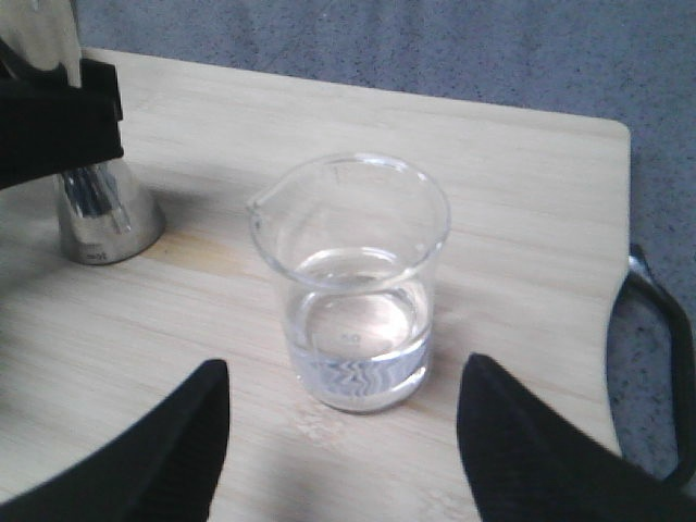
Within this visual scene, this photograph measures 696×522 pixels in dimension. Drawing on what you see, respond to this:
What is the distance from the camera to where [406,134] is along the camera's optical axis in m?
0.26

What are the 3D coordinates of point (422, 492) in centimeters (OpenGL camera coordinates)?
(1.8, -6.3, -14.0)

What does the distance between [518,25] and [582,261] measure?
0.837 feet

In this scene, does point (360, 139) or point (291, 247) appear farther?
point (360, 139)

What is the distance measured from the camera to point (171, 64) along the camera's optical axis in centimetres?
32.7

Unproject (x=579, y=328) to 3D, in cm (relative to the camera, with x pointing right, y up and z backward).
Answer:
(7.4, -2.6, -17.4)

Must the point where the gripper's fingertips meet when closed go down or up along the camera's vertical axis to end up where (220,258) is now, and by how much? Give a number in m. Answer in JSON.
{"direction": "up", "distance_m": 0.028}

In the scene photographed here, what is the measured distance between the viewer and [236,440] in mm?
152

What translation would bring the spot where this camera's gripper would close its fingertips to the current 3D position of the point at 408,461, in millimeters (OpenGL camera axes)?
(15, -26, -28)

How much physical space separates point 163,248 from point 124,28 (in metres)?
0.28

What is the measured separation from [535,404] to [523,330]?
8.7 centimetres

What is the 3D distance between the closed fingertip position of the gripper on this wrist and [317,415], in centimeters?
4.4

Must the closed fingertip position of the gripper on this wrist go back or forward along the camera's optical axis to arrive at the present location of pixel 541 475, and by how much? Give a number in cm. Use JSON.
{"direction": "back", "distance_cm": 4.2}

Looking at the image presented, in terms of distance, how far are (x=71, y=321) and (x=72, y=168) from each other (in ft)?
0.17

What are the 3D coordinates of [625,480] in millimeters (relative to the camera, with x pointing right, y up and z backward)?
(36, -30, -70)

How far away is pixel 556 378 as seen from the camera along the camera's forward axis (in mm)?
162

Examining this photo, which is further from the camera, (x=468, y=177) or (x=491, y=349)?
(x=468, y=177)

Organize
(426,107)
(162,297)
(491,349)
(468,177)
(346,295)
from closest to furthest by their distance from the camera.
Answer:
(346,295) < (491,349) < (162,297) < (468,177) < (426,107)

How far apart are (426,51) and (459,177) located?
0.17m

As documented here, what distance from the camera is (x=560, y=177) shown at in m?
0.23

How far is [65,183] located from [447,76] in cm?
23.6

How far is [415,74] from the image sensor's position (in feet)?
1.12

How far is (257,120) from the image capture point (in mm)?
277

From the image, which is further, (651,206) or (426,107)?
(426,107)

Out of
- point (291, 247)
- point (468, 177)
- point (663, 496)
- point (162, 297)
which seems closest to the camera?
point (663, 496)

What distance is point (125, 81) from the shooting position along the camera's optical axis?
0.31 m

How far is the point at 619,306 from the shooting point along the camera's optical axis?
0.665 ft
